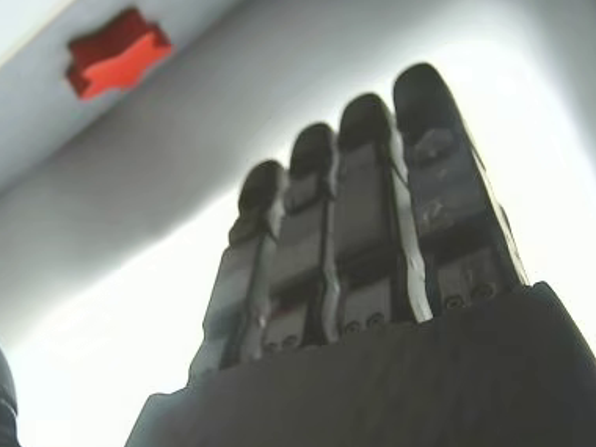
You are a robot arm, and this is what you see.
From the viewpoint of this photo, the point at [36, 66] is 25.7 cm away.
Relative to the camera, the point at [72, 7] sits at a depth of 22.7 cm.
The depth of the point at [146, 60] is 29.4 cm.
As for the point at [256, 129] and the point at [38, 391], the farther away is the point at [38, 391].
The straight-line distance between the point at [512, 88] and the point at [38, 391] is 43.7 cm.
